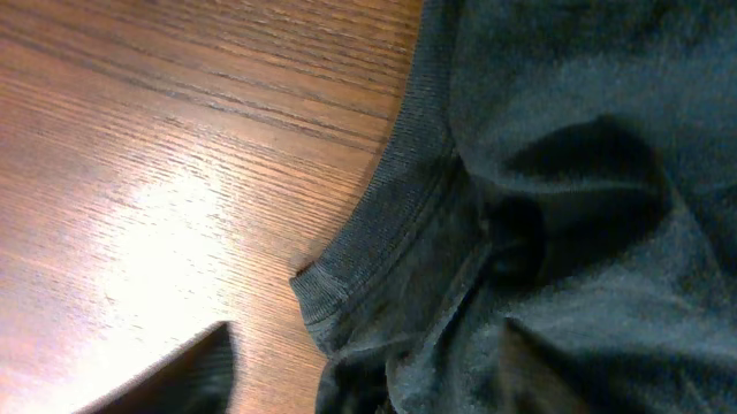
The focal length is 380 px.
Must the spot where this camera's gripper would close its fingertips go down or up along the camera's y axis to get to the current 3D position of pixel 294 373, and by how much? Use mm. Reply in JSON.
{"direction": "down", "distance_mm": 49}

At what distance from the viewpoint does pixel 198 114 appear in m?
0.13

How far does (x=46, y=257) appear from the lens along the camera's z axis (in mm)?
182

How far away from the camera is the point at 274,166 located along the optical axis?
13.5cm

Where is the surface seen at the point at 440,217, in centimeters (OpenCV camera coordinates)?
(2.4, 0.3, 12.9)

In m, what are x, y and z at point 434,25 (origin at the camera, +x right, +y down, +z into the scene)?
(0.018, -0.051, 0.104)

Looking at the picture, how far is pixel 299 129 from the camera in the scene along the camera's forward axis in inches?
4.98

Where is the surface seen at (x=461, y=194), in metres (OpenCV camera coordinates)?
(0.030, -0.004, 0.124)

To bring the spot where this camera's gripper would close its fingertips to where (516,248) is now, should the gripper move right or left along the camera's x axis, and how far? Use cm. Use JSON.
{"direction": "right", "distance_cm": 5.0}

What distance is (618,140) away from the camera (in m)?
0.10

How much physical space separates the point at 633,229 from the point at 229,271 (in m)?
0.15

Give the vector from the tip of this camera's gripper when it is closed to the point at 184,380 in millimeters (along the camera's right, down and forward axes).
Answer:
(-32, -3, -29)

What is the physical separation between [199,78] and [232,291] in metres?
0.09

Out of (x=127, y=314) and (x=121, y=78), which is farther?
(x=127, y=314)

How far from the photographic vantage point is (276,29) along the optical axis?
0.371 feet

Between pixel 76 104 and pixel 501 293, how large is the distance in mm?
171

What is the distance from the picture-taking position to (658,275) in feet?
0.36

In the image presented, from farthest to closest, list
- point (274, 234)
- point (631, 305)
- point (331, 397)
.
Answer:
point (331, 397) → point (274, 234) → point (631, 305)

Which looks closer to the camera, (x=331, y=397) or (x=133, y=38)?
(x=133, y=38)

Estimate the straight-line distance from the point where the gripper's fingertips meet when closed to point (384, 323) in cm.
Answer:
5.9

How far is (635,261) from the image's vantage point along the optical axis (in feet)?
0.36

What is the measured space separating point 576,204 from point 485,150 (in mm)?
33

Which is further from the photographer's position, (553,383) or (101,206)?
(101,206)

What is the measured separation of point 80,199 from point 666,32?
0.21 meters

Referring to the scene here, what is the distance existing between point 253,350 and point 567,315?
14.1 centimetres

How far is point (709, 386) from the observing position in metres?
0.13

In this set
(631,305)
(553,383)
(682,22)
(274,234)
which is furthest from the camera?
(274,234)
